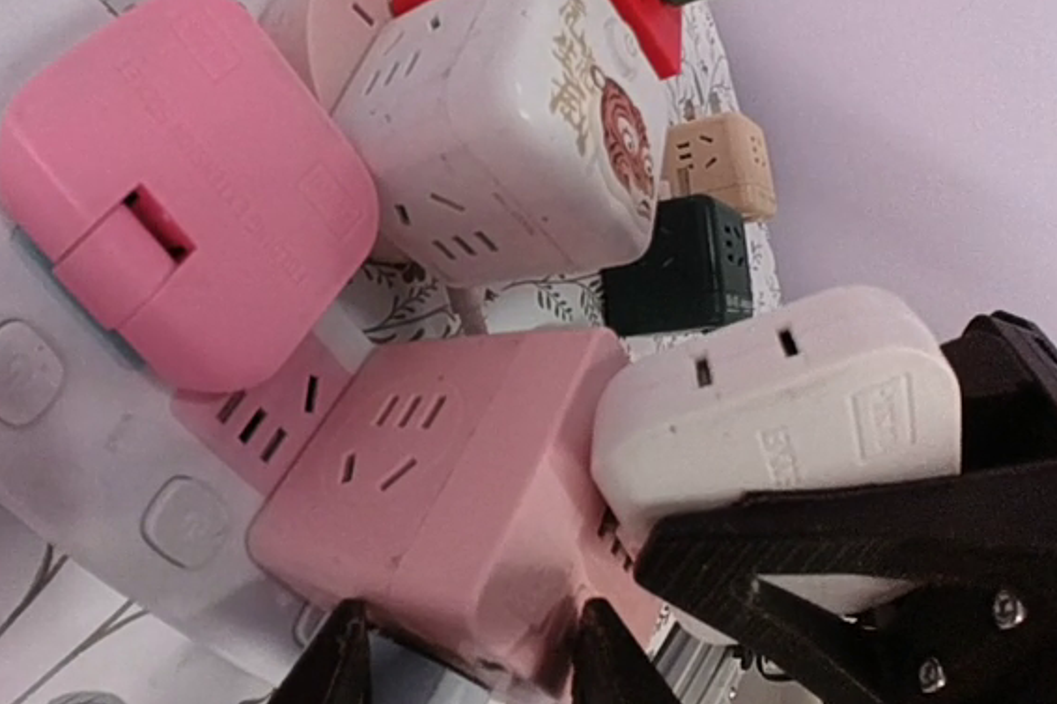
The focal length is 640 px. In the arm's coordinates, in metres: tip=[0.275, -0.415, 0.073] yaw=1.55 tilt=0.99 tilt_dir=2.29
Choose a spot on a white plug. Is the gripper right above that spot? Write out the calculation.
White plug: at (826, 391)
Spot straight below the gripper: (472, 632)
Gap right in the picture: about 0.010 m
Gap up in the picture: about 0.038 m
Picture right, in the arm's axes = (cos(yaw), sin(yaw)) = (cos(1.55), sin(1.55)) = (0.021, 1.000)
Picture up, in the arm's axes = (-sin(yaw), cos(yaw)) = (-1.000, 0.021)
Move = gap right * picture right + gap up * picture up = 0.010 * (0.021, 1.000) + 0.038 * (-1.000, 0.021) = (-0.038, 0.011) m
Target = tip + move = (0.275, -0.415) + (-0.038, 0.011) = (0.237, -0.404) m
Length of the move = sqrt((-0.038)^2 + 0.011^2) = 0.040 m
Lined up (within 0.02 m)? 0.040 >= 0.02, so no
